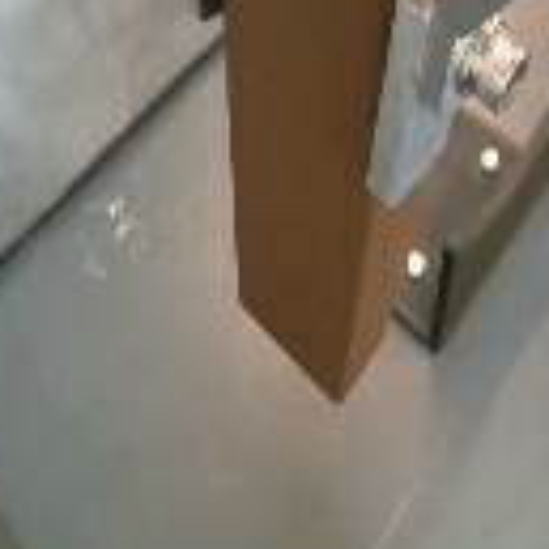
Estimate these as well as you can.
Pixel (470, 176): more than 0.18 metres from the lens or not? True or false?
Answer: true
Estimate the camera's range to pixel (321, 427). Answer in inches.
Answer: It's roughly 14.0 inches from the lens.
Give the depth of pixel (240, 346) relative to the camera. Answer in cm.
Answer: Roughly 38.0 centimetres.
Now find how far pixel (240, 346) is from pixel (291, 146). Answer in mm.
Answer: 219 millimetres or so.
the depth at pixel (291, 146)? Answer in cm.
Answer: Roughly 16.9 centimetres.
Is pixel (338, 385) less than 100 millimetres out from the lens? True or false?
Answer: false
